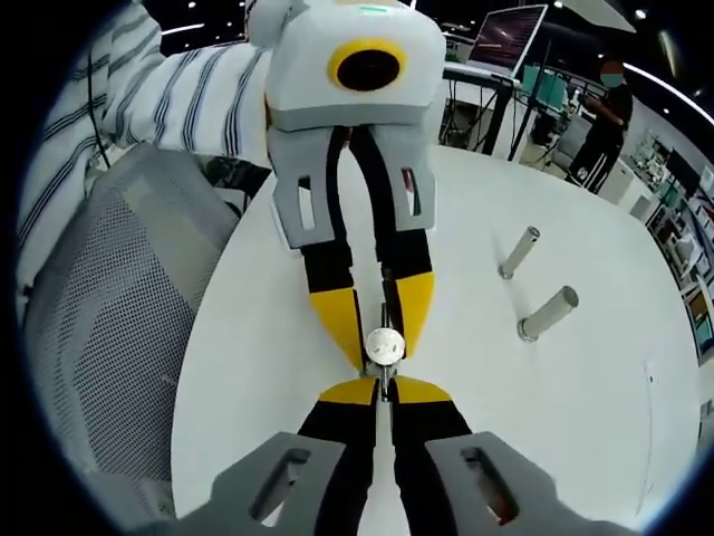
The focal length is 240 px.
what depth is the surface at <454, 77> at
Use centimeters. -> 39.3
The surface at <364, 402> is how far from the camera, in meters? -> 0.082
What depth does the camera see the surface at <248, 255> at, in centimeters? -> 22.1
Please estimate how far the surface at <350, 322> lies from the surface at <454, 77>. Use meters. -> 0.603
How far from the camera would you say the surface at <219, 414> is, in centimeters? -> 12.9
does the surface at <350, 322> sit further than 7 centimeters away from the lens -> Yes.
